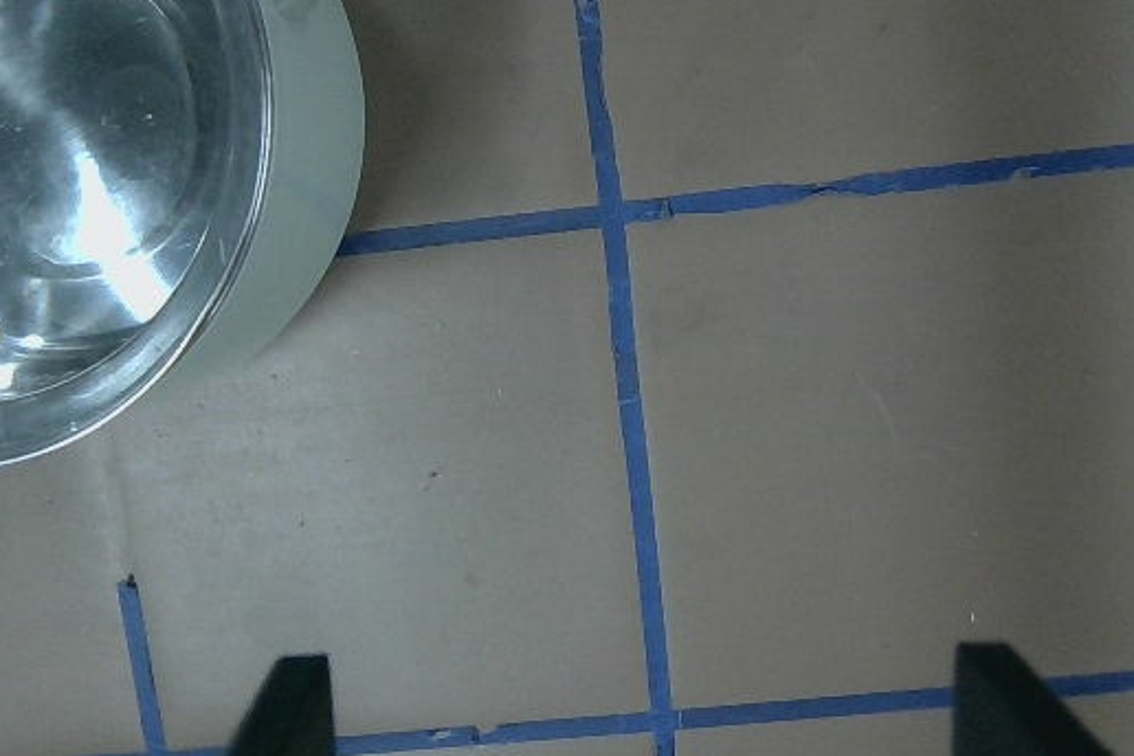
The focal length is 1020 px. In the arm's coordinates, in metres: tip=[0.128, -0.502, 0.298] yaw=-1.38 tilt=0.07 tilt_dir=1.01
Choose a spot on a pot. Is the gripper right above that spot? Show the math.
Pot: pixel (108, 108)
Going straight down, the gripper lands at: (623, 385)
Gap right in the picture ≈ -0.201 m
Gap up in the picture ≈ 0.122 m
Picture right, in the arm's axes = (cos(yaw), sin(yaw)) = (cos(-1.38), sin(-1.38)) = (0.190, -0.982)
Picture up, in the arm's axes = (-sin(yaw), cos(yaw)) = (0.982, 0.190)
Move = gap right * picture right + gap up * picture up = -0.201 * (0.190, -0.982) + 0.122 * (0.982, 0.190) = (0.082, 0.221) m
Target = tip + move = (0.128, -0.502) + (0.082, 0.221) = (0.210, -0.281) m
Length of the move = sqrt(0.082^2 + 0.221^2) = 0.236 m
Lined up (within 0.02 m)? 0.236 >= 0.02, so no
